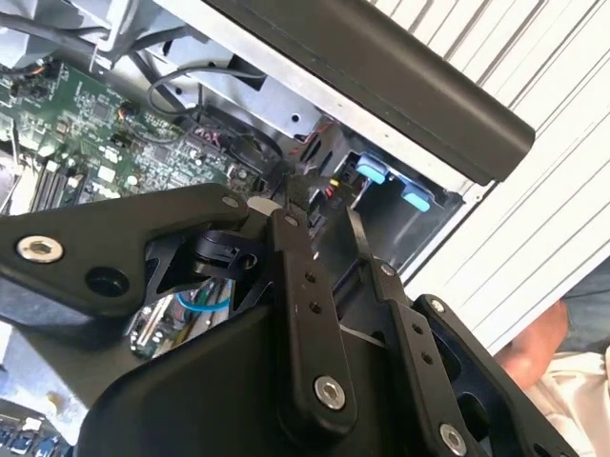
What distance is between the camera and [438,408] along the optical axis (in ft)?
0.233

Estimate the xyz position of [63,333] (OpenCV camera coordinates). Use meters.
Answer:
(-0.042, 0.018, 0.064)

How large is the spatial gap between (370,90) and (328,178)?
0.053 m

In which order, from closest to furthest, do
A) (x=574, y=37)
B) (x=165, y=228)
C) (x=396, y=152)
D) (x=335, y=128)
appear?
(x=165, y=228) < (x=396, y=152) < (x=335, y=128) < (x=574, y=37)

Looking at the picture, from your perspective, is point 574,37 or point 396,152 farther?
point 574,37

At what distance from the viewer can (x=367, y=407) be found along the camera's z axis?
0.073 meters

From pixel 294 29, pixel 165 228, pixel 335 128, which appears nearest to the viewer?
pixel 165 228

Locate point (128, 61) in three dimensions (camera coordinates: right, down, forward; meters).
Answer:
(-0.148, -0.140, 0.313)

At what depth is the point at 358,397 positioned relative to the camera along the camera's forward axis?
74 mm

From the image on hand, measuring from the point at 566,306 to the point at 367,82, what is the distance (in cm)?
72.2

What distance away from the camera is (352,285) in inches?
4.75

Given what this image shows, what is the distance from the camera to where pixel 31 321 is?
0.207 feet

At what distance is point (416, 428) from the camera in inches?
2.66

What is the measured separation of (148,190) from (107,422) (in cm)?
33.2

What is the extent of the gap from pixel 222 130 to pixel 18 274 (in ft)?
0.901

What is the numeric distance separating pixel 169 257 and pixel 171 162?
0.273 metres

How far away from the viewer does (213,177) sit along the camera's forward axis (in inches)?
13.73

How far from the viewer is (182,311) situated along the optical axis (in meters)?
0.417

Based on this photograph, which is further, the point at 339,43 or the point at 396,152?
the point at 396,152

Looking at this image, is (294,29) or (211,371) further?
(294,29)

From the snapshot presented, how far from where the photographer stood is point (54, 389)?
62 millimetres

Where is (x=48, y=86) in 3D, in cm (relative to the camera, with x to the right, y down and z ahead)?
(-21.4, -11.9, 31.1)
